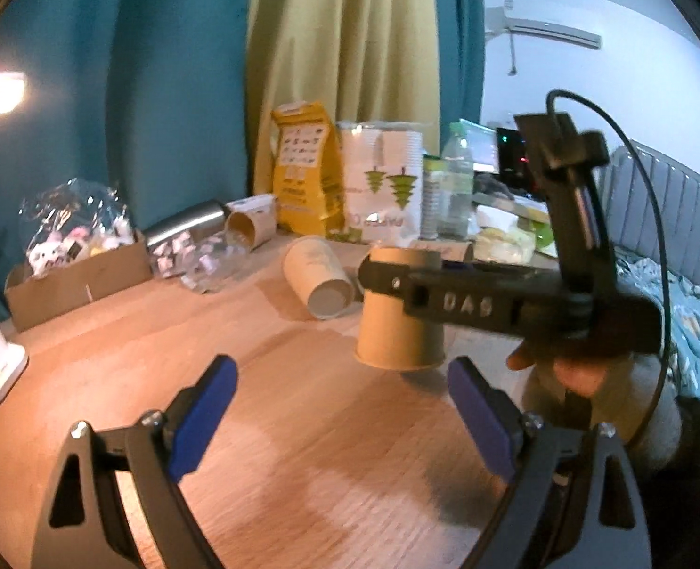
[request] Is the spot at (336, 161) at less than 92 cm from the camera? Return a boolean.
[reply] True
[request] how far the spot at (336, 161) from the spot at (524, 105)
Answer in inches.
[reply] 80.2 in.
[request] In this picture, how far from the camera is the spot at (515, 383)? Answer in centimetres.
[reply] 22.4 cm.
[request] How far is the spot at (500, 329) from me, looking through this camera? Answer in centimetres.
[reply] 10.1 cm.
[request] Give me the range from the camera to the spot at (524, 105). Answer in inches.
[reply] 61.5 in.
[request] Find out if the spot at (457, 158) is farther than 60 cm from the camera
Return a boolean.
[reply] False
